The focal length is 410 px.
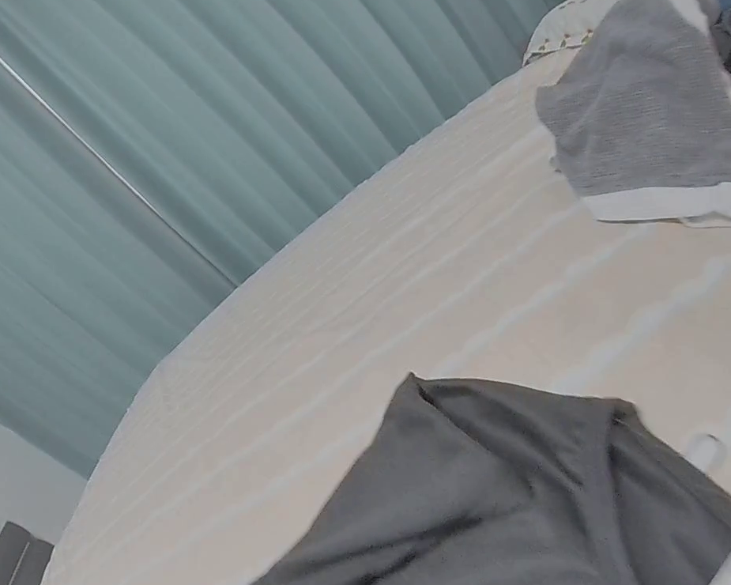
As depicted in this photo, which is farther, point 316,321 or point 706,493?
point 316,321

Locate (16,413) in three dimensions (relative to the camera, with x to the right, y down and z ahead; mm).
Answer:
(-1916, 515, 1781)

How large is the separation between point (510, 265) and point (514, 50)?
1432mm

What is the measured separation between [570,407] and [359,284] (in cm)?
37.4

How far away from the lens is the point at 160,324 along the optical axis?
5.611 ft

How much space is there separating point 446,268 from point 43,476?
2.56m

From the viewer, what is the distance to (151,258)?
159.8cm

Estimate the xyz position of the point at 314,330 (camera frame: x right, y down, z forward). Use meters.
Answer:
(-0.063, 0.045, 0.512)

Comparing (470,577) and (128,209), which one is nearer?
(470,577)

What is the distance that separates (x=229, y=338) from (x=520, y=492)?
0.77 metres

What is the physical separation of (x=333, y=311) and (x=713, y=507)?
0.45 m

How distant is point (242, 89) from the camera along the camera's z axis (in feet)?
4.54

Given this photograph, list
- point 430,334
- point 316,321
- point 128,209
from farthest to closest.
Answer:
point 128,209 > point 316,321 > point 430,334

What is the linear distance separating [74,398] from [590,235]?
2.34m

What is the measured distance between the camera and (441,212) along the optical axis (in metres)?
0.54

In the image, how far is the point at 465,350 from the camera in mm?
279

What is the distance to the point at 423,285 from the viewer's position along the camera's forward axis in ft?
1.33

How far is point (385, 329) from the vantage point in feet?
1.26

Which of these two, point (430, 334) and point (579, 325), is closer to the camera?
point (579, 325)

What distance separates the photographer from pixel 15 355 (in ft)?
5.50

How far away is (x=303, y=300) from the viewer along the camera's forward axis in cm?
65.6

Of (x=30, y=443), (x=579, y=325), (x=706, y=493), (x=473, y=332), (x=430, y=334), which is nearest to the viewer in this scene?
(x=706, y=493)

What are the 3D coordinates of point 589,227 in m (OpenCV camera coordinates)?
(0.170, -0.058, 0.300)
